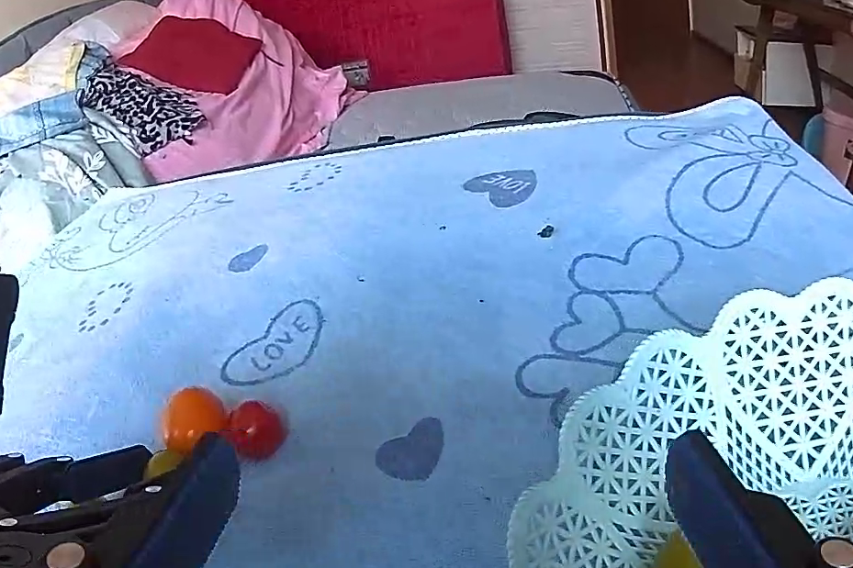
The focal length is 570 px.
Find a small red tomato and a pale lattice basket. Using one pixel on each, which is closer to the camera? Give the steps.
Small red tomato: at (257, 429), depth ≈ 25.0 cm
Pale lattice basket: at (844, 405), depth ≈ 18.2 cm
Comparison: 18.2 < 25.0
Closer: pale lattice basket
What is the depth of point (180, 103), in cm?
138.8
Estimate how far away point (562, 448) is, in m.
0.176
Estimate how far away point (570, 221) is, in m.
0.392
